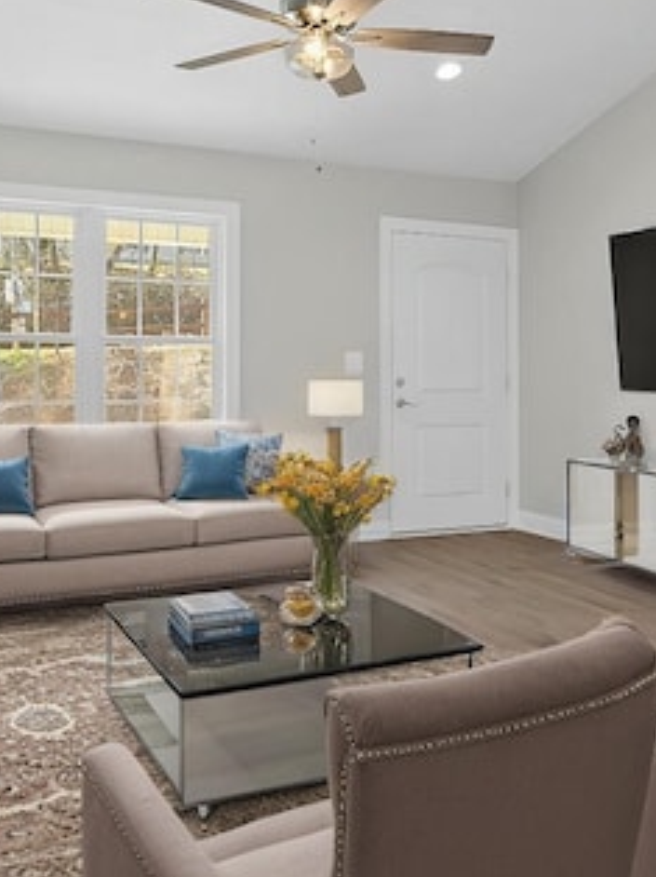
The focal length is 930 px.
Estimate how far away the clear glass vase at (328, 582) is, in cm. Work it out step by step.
Edge pixels: (331, 538), (330, 616)
True span ≈ 24.8 cm
Span in the image = √((331 − 330)² + (616 − 538)²) = 78 px
Depth = focal length × true span / span in the image = 930 × 24.8 / 78 = 295.7 cm
